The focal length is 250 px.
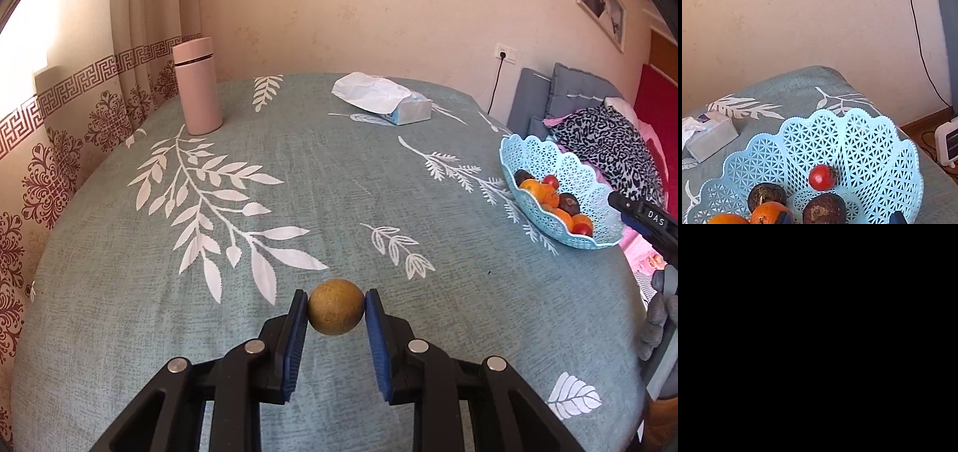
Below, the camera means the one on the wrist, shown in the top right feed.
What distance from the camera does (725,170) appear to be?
25.5 centimetres

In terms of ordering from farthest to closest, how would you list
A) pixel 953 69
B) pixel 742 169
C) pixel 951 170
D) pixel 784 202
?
pixel 953 69 > pixel 951 170 > pixel 742 169 > pixel 784 202

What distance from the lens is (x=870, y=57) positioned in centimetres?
127.0

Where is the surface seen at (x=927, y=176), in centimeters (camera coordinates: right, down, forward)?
(10.2, 5.9, 21.2)

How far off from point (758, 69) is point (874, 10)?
2.128 feet

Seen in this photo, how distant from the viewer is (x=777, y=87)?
1.844 ft

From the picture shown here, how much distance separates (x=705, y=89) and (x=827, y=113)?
3.395 ft

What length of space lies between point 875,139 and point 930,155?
47.80 inches

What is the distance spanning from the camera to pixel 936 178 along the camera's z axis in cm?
20.6

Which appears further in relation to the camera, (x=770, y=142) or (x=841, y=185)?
(x=770, y=142)

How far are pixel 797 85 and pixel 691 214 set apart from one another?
15.04 inches

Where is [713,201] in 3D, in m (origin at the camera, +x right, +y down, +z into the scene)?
(-0.114, 0.089, 0.230)

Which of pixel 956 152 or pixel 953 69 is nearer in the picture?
pixel 956 152

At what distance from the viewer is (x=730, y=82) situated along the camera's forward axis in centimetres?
114.1

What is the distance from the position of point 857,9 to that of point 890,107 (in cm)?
59.2

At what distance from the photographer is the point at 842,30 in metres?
1.187

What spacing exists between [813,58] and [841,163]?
1.010 metres

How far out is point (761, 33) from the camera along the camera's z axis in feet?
3.614

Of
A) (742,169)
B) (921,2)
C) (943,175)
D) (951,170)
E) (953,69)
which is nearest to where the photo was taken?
(943,175)

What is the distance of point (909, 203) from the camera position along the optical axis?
145mm

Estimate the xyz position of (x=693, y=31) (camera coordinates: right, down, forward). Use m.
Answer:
(-0.590, -0.403, 1.013)

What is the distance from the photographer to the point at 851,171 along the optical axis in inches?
9.28

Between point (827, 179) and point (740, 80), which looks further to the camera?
point (740, 80)
